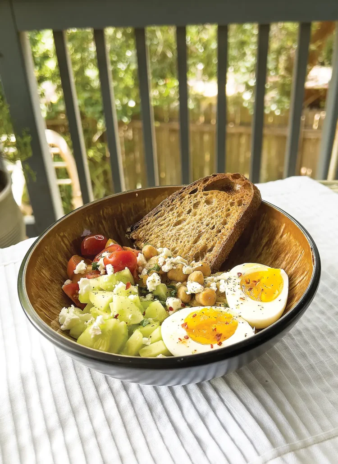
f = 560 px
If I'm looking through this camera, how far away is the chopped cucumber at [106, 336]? 30.7 centimetres.
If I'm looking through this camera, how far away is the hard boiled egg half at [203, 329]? 32.6 centimetres.
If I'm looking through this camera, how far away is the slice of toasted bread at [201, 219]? 42.4 centimetres.
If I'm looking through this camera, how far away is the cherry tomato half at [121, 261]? 36.6 centimetres.
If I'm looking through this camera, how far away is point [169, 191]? 43.3 centimetres.
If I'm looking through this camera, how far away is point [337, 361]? 33.6 centimetres.
